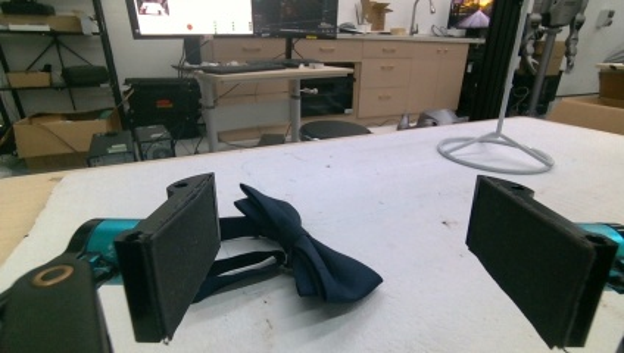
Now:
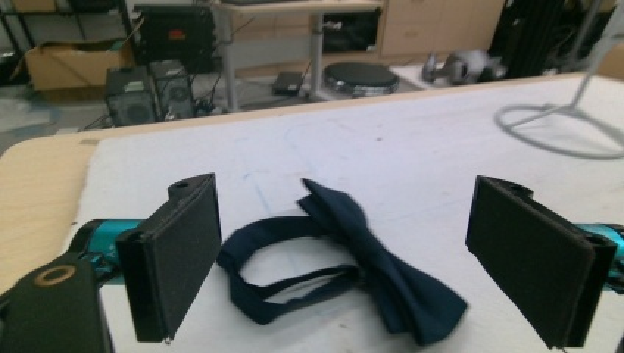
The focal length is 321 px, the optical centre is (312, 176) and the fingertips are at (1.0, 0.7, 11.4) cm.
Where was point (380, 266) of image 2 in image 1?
[300, 246]
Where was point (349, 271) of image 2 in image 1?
[276, 256]
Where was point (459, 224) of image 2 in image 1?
[390, 224]
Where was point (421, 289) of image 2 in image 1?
[336, 263]
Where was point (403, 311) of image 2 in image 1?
[314, 277]
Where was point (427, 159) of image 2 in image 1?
[369, 179]
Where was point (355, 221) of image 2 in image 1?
[284, 214]
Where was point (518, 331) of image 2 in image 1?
[428, 300]
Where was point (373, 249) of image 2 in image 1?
[297, 234]
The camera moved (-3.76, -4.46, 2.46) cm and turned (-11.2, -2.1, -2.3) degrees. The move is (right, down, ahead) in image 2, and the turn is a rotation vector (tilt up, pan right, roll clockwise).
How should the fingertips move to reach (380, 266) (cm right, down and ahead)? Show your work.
In image 1: (300, 246)
Lens distortion: small
Without the rotation = (300, 246) rotated by (11.2, 2.1, 2.3) degrees = (310, 182)
Parallax in y = 182 − 266 = -84 px
Pixels from centre = 182 − 176 = 6 px
Depth = (focal length × move down − pixels from centre × move ahead) ÷ parallax = (321 × (-4.46) − 6 × 2.46) ÷ (-84) = (-1431.66 − 14.76) ÷ (-84) = -1446.42 ÷ (-84) = 17.2 cm
Right of the camera = (x − centre x) × depth ÷ focal length = (380 − 312) × 17.2 ÷ 321 = 3.6 cm
Down from the camera = (y − centre y) × depth ÷ focal length = (266 − 176) × 17.2 ÷ 321 = 4.8 cm
From the fingertips = (right, down, depth) − fingertips = (3.6, 4.8, 17.2) − (1.0, 0.7, 11.4) = (2.6, 4.1, 5.8) cm
Between the fingers? no
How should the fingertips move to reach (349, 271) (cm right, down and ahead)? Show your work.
In image 1: (276, 256)
Lens distortion: small
Without the rotation = (276, 256) rotated by (11.2, 2.1, 2.3) degrees = (287, 190)
Parallax in y = 190 − 271 = -81 px
Pixels from centre = 190 − 176 = 14 px
Depth = (focal length × move down − pixels from centre × move ahead) ÷ parallax = (321 × (-4.46) − 14 × 2.46) ÷ (-81) = (-1431.66 − 34.44) ÷ (-81) = -1466.1 ÷ (-81) = 18.1 cm
Right of the camera = (x − centre x) × depth ÷ focal length = (349 − 312) × 18.1 ÷ 321 = 2.1 cm
Down from the camera = (y − centre y) × depth ÷ focal length = (271 − 176) × 18.1 ÷ 321 = 5.4 cm
From the fingertips = (right, down, depth) − fingertips = (2.1, 5.4, 18.1) − (1.0, 0.7, 11.4) = (1.1, 4.7, 6.7) cm
Between the fingers? no
